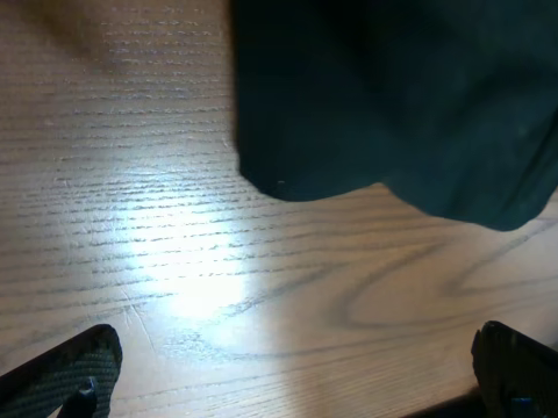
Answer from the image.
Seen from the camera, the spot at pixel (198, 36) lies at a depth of fifteen centimetres.
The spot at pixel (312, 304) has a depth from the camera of twenty-four centimetres.
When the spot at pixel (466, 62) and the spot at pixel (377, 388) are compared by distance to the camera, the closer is the spot at pixel (466, 62).
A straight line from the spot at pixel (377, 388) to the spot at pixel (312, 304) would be thirteen centimetres long.
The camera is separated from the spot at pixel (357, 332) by twenty-seven centimetres.
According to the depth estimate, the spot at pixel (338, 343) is twenty-seven centimetres from the camera.
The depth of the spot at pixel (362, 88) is eighteen centimetres.
